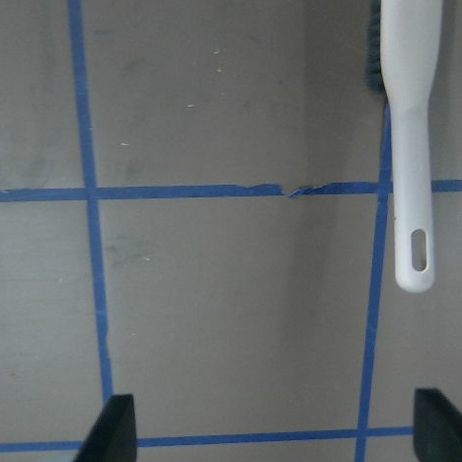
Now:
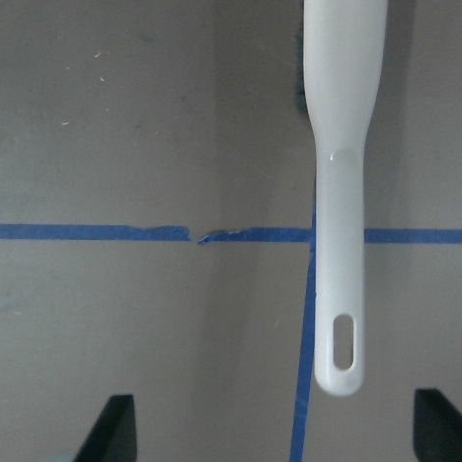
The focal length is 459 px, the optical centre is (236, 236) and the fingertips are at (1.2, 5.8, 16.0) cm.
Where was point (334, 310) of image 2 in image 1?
[411, 227]
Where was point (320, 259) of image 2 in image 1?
[398, 191]
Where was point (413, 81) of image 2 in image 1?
[456, 61]
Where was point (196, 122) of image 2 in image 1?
[290, 101]
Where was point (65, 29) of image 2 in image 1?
[193, 34]
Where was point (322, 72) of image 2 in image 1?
[397, 49]
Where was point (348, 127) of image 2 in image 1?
[417, 91]
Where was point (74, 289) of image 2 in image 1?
[191, 238]
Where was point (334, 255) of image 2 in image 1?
[409, 185]
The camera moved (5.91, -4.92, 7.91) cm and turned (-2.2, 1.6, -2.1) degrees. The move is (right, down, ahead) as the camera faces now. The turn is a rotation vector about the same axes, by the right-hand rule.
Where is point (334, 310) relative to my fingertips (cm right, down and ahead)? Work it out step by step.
In image 1: (411, 227)
Lens distortion: small
Without the rotation = (411, 227) rotated by (2.2, -1.6, 2.1) degrees = (397, 216)
Shift in y = 216 − 310 = -94 px
Pixels from centre = 216 − 236 = -20 px
Depth = (focal length × move down − pixels from centre × move ahead) ÷ shift = (459 × (-4.92) − (-20) × 7.91) ÷ (-94) = (-2258.28 − (-158.2)) ÷ (-94) = -2100.08 ÷ (-94) = 22.3 cm
Right of the camera = (x − centre x) × depth ÷ focal length = (334 − 236) × 22.3 ÷ 459 = 4.8 cm
Down from the camera = (y − centre y) × depth ÷ focal length = (310 − 236) × 22.3 ÷ 459 = 3.6 cm
Offset = (right, down, depth) − fingertips = (4.8, 3.6, 22.3) − (1.2, 5.8, 16.0) = (3.6, -2.2, 6.3) cm
If I closed now, would that point be between the fingertips? no
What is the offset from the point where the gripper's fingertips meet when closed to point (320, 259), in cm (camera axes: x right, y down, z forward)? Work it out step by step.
In image 1: (398, 191)
Lens distortion: small
Without the rotation = (398, 191) rotated by (2.2, -1.6, 2.1) degrees = (386, 179)
Shift in y = 179 − 259 = -80 px
Pixels from centre = 179 − 236 = -57 px
Depth = (focal length × move down − pixels from centre × move ahead) ÷ shift = (459 × (-4.92) − (-57) × 7.91) ÷ (-80) = (-2258.28 − (-450.87)) ÷ (-80) = -1807.41 ÷ (-80) = 22.6 cm
Right of the camera = (x − centre x) × depth ÷ focal length = (320 − 236) × 22.6 ÷ 459 = 4.1 cm
Down from the camera = (y − centre y) × depth ÷ focal length = (259 − 236) × 22.6 ÷ 459 = 1.1 cm
Offset = (right, down, depth) − fingertips = (4.1, 1.1, 22.6) − (1.2, 5.8, 16.0) = (2.9, -4.7, 6.6) cm
If I closed now, would that point be between the fingertips? no
